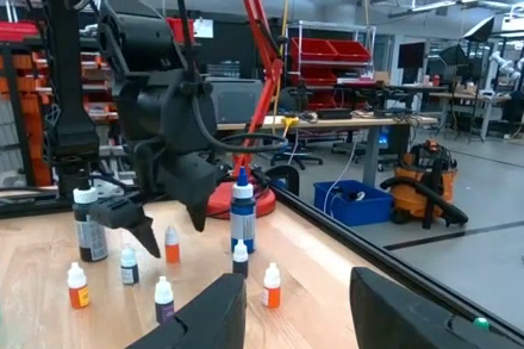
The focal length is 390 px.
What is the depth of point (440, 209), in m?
2.956
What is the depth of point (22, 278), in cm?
46.7
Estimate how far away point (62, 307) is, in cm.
41.0
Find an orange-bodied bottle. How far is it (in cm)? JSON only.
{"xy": [272, 292], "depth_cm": 41.0}
